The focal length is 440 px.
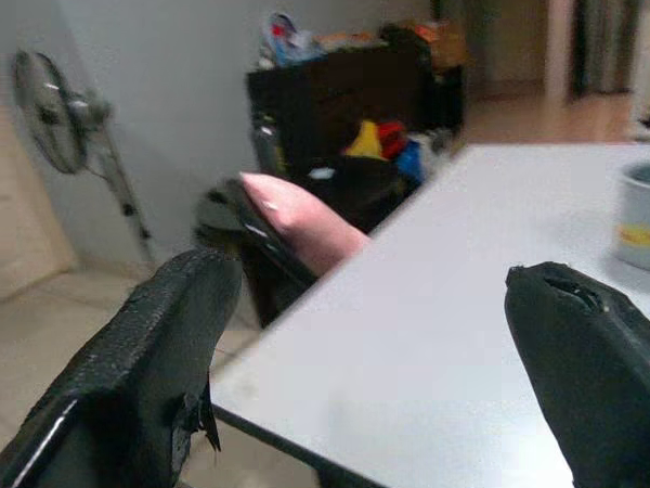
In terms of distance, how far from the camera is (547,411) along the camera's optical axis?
84mm

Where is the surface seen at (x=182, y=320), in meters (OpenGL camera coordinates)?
(-0.023, -0.013, -0.072)

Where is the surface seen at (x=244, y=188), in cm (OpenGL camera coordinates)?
(-16.9, 11.6, -93.1)

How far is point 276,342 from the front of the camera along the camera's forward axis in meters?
0.405

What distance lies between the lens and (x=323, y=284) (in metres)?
0.484

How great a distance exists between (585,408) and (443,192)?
617 millimetres

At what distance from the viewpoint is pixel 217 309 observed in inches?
3.51

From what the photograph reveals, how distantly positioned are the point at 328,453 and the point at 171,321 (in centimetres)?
25.4

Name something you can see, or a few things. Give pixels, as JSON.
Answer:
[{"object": "black cabinet", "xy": [345, 87]}]

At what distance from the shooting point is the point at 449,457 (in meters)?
0.268

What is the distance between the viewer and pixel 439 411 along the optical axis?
299mm

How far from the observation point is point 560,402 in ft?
0.261

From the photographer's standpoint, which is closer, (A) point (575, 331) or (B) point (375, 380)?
(A) point (575, 331)

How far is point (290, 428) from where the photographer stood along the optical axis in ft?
1.024

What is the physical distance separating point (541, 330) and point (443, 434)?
22.7 cm

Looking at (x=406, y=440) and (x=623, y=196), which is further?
(x=623, y=196)

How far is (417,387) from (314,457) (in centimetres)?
8.8

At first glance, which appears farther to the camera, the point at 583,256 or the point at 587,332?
the point at 583,256
